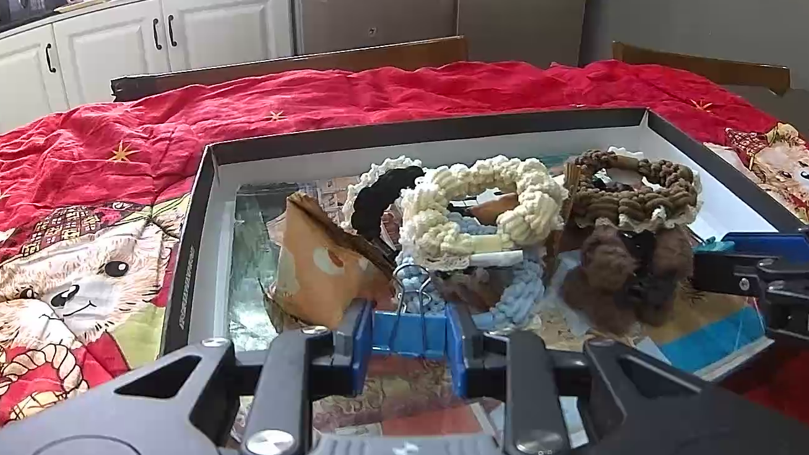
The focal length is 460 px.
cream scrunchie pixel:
(493, 202)
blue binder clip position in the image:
(411, 330)
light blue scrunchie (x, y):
(512, 289)
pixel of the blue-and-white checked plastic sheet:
can't see any blue-and-white checked plastic sheet
